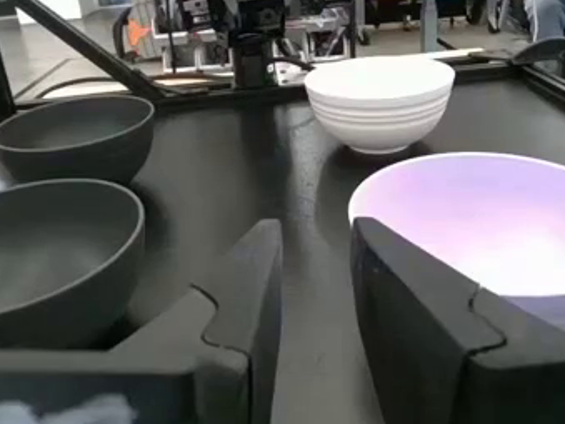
How far above or below the gripper's pointing line is the lavender bowl @ (502, 242) in the wrist camera image?
(A) 5 in up
(B) 5 in down
Answer:
(B)
Which direction, left or right, aligns the end effector with the lavender bowl @ (502, 242)?
(A) right
(B) left
Answer:
(A)
What is the projected distance from the fingertips to the lavender bowl @ (502, 242) along the approach direction?
(A) 5 in
(B) 8 in
Answer:
(B)
